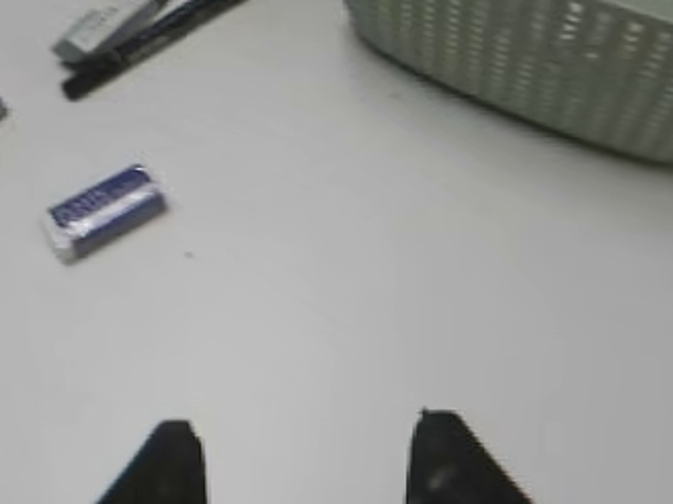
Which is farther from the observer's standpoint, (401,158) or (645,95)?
(401,158)

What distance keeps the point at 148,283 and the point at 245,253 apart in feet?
0.13

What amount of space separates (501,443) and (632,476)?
0.155 feet

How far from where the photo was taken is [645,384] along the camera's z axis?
0.38 meters

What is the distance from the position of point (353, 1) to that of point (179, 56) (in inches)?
3.28

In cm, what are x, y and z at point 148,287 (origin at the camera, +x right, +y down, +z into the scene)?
(-7.4, 1.4, 39.3)

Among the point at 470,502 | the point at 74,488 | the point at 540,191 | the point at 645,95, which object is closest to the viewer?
the point at 470,502

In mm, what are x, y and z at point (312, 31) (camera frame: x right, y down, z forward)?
(-11, -101, 463)

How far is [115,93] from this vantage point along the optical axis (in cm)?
44.1

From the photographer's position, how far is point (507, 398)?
37.3 cm

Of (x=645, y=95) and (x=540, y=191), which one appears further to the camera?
(x=540, y=191)

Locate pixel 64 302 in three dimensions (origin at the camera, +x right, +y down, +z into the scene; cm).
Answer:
(-10.6, 2.0, 38.9)

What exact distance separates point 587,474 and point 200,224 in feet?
0.58

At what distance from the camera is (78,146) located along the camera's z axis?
42.7 cm

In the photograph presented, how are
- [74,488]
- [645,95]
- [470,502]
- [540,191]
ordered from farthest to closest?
[540,191] → [645,95] → [74,488] → [470,502]

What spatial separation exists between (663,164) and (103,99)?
0.24 meters

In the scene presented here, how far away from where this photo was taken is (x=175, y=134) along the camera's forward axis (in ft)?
1.42

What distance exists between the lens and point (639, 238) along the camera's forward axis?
1.348 feet

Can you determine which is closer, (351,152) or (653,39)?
(653,39)

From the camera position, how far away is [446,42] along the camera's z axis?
413mm

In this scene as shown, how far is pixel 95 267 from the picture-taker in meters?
0.40

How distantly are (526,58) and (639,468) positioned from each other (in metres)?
0.16

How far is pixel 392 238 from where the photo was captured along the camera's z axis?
0.41 m
